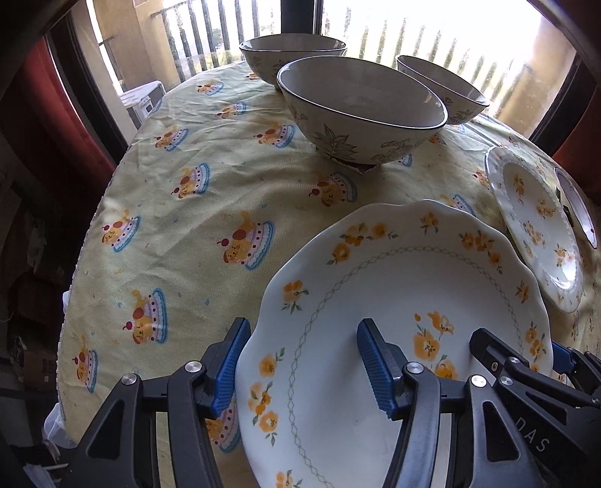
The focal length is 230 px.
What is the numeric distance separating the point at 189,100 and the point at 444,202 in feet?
1.035

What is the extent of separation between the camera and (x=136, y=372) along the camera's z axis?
0.361 ft

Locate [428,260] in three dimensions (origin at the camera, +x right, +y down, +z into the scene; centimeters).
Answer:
(8.0, -0.1, 13.2)

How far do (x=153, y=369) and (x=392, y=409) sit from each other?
0.450 ft

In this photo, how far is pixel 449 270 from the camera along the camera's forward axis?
0.132m

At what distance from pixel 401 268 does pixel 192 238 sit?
14.1cm

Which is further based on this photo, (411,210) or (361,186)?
(361,186)

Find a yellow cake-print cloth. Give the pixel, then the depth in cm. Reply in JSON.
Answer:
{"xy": [187, 225], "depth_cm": 15.5}

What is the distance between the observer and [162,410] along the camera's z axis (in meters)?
0.062

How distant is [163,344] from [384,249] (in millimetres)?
149

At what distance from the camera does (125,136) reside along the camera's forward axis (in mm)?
693

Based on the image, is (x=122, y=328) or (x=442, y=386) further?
(x=122, y=328)

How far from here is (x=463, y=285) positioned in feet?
0.424

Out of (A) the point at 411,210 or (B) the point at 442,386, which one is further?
(A) the point at 411,210

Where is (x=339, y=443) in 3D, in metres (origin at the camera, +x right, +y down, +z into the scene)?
(0.019, 0.098, 0.096)

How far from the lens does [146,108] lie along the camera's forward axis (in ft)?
2.780

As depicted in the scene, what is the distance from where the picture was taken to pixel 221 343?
0.311ft

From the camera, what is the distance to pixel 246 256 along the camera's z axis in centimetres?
14.7

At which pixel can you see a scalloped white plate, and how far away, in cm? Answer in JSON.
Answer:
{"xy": [406, 300], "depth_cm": 13.0}
